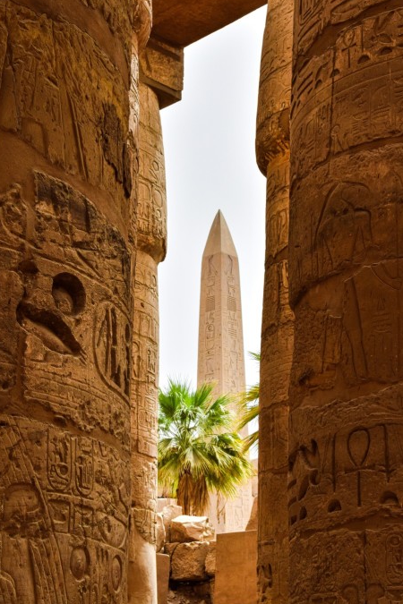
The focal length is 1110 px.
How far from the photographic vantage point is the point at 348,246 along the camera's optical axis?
16.7 ft

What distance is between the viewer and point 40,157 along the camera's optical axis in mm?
3463

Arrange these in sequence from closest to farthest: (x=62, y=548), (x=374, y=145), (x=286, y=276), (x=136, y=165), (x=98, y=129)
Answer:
(x=62, y=548) → (x=98, y=129) → (x=374, y=145) → (x=136, y=165) → (x=286, y=276)

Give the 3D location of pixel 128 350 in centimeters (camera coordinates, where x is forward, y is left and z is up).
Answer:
(397, 26, -17)

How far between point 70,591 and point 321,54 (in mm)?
3313

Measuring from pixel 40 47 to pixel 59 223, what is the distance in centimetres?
59

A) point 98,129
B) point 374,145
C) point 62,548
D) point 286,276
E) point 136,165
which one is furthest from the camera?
point 286,276

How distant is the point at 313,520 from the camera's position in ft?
16.2

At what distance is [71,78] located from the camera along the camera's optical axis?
3671mm

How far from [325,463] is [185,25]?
34.2ft

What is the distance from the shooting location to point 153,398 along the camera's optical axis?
12.0 m

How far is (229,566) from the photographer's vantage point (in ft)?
43.8

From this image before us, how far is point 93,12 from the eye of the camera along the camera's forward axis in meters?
3.92

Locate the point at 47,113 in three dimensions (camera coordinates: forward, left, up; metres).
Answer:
(3.52, 0.49, 0.60)

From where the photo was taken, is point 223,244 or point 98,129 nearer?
point 98,129

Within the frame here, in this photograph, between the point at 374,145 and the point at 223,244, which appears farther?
the point at 223,244

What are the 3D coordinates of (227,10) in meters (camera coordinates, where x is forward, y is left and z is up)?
(14.43, -0.35, 3.81)

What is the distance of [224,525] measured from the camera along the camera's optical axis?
24688 millimetres

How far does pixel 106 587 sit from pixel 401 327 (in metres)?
1.96

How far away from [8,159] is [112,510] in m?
1.17

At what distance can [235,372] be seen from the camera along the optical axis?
27097 millimetres

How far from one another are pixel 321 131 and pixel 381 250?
81cm

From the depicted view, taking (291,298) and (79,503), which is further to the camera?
(291,298)
